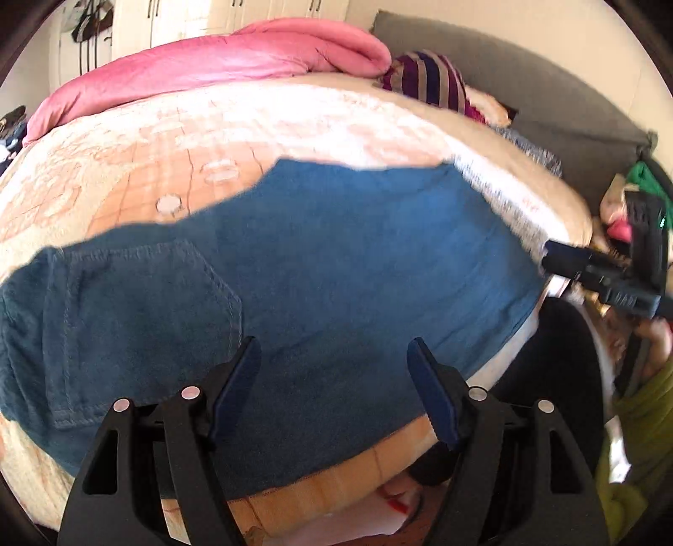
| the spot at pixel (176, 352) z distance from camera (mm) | 105 |
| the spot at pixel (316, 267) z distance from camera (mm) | 164 |
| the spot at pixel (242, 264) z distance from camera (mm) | 152 |
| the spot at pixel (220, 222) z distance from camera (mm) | 168 |
